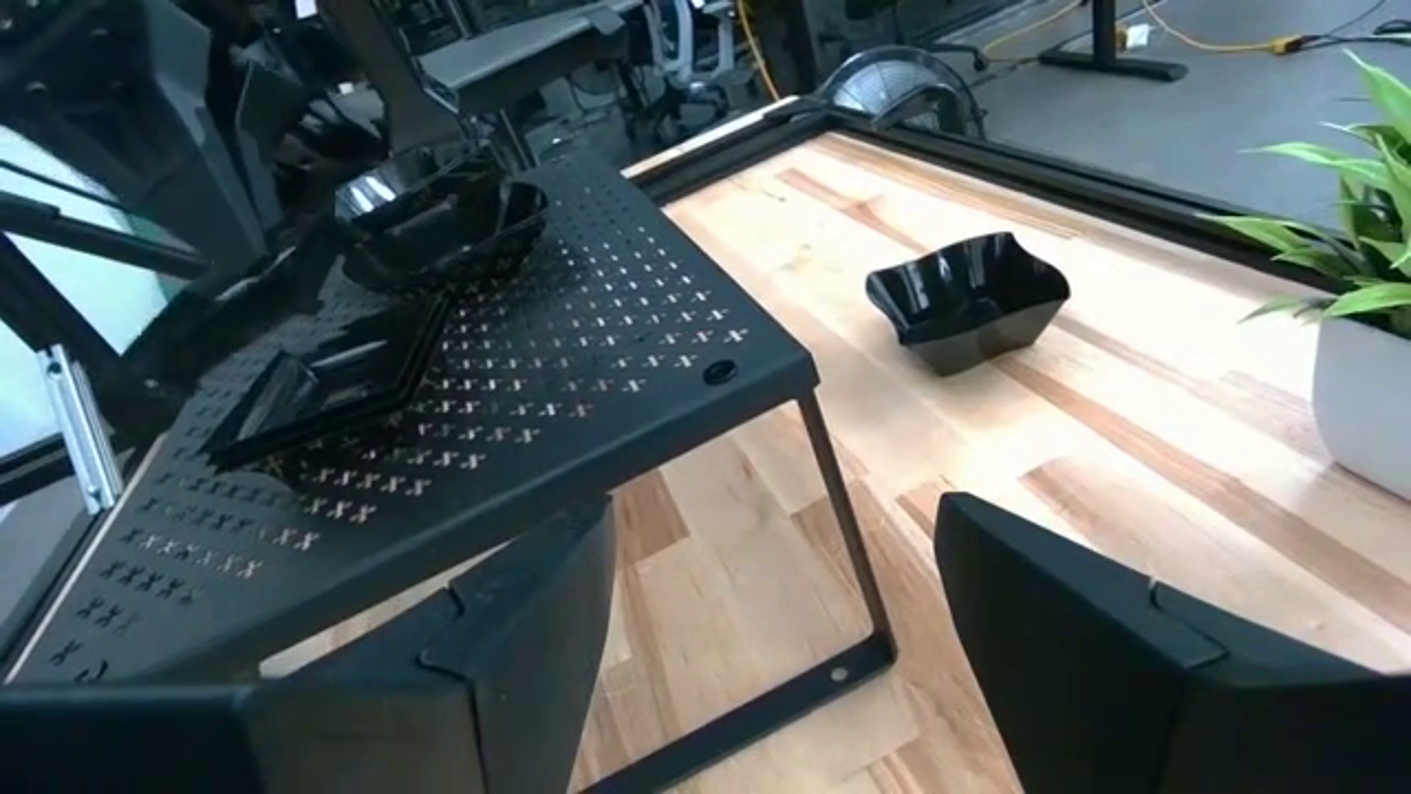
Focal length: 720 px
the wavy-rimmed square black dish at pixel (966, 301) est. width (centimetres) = 8
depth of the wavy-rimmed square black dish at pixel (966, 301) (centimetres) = 40
